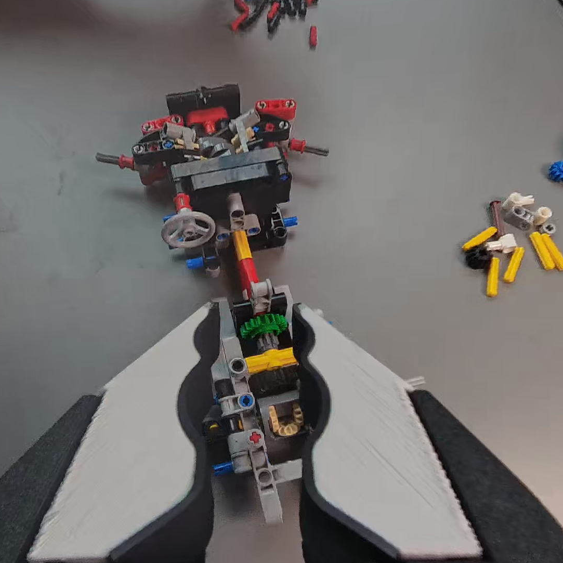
Along the viewing direction, how far away is the green gear at pixel (263, 326)?
=> From where the picture was taken, the green gear at pixel (263, 326) is about 176 millimeters away.
What's the distance to pixel (501, 422) from the camera position?
=> Looking through the camera, pixel (501, 422) is about 204 millimeters away.
Need depth of the chassis at pixel (231, 186) from the camera.
=> The chassis at pixel (231, 186) sits 197 millimeters from the camera.
Farther one, pixel (524, 463) or pixel (355, 163)?
=> Of pixel (524, 463) and pixel (355, 163), the one sitting further away is pixel (355, 163).
I want the one farther from the camera, pixel (377, 441) or pixel (19, 439).
=> Of pixel (377, 441) and pixel (19, 439), the one with the larger depth is pixel (19, 439).
what depth is pixel (84, 120) at
=> Pixel (84, 120) lies at roughly 278 millimeters from the camera.
how far is the green gear at pixel (263, 326) from pixel (84, 120) in real life
=> The distance of pixel (84, 120) from the green gear at pixel (263, 326) is about 195 millimeters.
